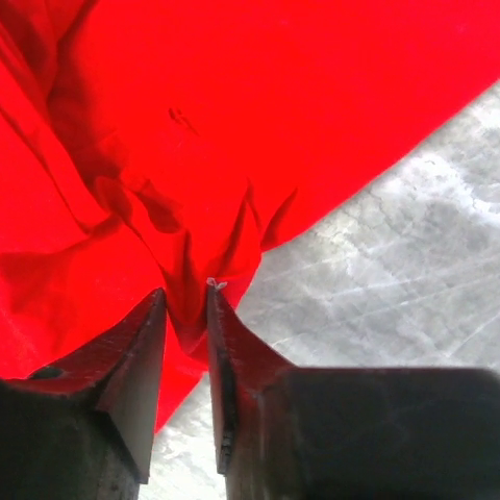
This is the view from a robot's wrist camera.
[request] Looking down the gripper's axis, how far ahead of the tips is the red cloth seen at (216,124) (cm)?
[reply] 5.2 cm
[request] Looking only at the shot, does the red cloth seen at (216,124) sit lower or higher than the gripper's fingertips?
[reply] higher
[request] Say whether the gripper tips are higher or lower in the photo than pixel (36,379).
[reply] higher
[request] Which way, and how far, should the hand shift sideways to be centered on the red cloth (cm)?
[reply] 1.1 cm to the right
